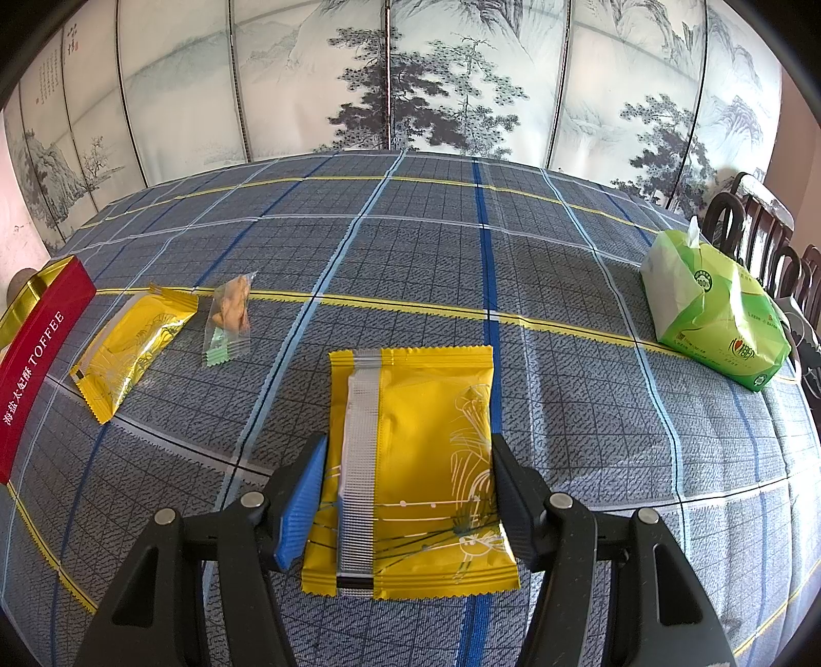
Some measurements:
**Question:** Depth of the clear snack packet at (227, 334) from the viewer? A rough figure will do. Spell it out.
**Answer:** fifteen centimetres

